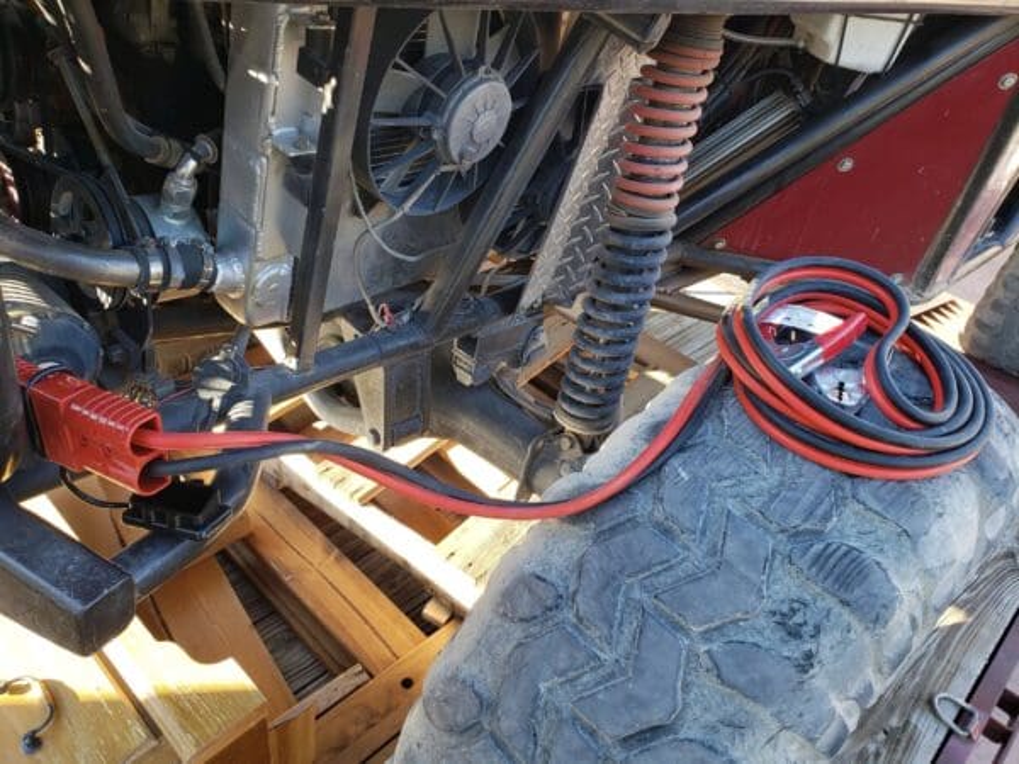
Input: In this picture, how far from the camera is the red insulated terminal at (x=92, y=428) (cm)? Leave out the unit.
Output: 130.3
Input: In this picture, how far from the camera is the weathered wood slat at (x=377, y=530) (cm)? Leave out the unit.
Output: 209.5
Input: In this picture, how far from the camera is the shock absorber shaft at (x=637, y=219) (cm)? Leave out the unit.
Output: 160.0
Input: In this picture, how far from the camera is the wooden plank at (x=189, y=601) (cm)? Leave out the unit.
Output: 190.5
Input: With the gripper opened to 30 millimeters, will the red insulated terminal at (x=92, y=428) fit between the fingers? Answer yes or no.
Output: No.
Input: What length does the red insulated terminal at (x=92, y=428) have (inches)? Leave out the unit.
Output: 6.5
